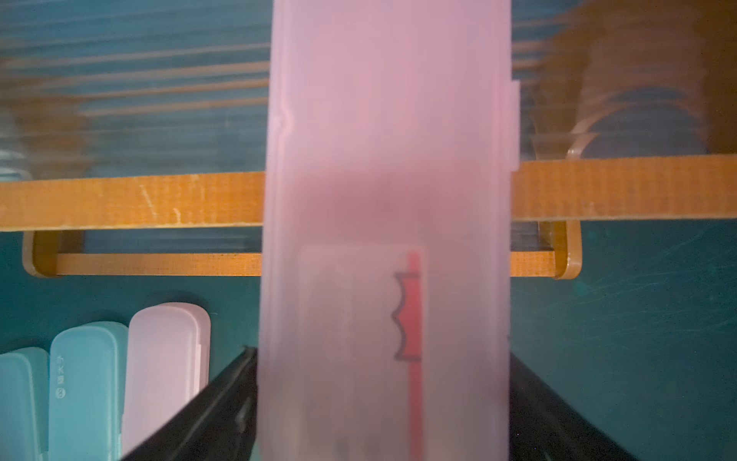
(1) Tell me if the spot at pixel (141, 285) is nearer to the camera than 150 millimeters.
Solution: no
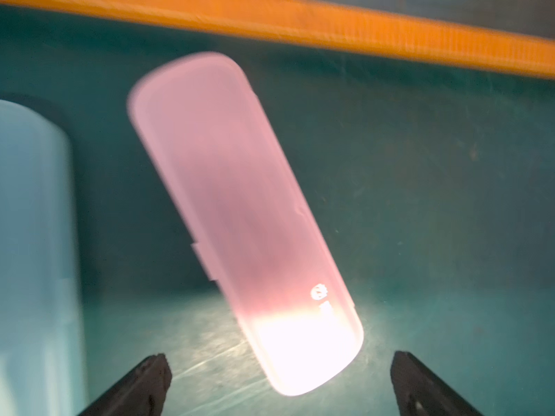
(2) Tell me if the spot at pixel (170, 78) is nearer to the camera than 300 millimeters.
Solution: yes
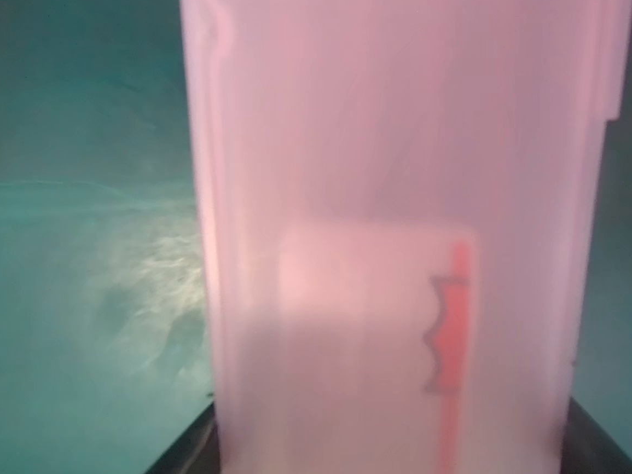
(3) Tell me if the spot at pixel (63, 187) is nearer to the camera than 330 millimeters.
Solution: yes
